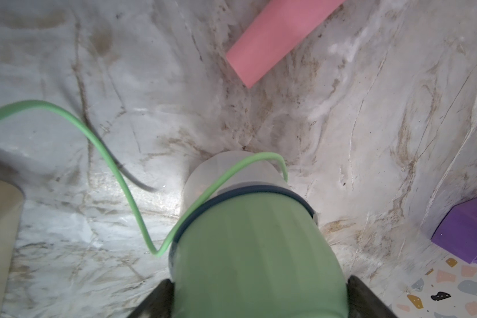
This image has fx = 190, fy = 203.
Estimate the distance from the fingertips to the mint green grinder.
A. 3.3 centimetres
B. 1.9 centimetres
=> A. 3.3 centimetres
